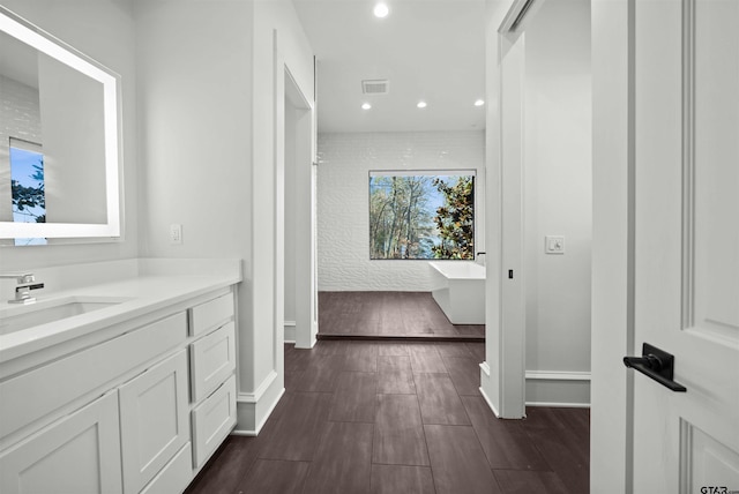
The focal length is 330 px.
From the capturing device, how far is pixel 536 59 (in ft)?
7.36

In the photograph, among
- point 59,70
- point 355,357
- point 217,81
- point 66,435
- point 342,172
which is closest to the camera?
point 66,435

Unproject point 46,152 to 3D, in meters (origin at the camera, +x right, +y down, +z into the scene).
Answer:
(-1.42, -0.41, 1.48)

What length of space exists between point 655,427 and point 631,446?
5.1 inches

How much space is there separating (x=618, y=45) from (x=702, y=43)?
0.92 ft

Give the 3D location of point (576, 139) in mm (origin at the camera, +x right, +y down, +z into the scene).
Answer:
(1377, -717, 2225)

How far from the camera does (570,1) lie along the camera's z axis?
2221 mm

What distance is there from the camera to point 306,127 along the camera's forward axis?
3.33 metres

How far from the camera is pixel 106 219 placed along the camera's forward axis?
1772 millimetres

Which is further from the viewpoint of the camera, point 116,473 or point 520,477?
point 520,477

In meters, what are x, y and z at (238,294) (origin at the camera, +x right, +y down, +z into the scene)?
(-0.75, 0.28, 1.92)

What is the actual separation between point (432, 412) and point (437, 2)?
3126 mm

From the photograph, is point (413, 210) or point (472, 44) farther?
point (413, 210)

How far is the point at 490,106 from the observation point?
2262 mm

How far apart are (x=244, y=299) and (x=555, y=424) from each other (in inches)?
79.2

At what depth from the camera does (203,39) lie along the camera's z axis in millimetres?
1913

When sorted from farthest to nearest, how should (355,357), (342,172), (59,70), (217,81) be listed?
(342,172) → (355,357) → (217,81) → (59,70)

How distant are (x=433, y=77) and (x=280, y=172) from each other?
272 cm

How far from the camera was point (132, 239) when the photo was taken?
1.94m

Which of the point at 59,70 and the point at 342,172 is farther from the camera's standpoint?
the point at 342,172

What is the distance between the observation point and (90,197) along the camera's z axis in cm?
169

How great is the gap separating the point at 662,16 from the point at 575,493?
178 centimetres

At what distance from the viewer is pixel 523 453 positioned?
1.76 meters
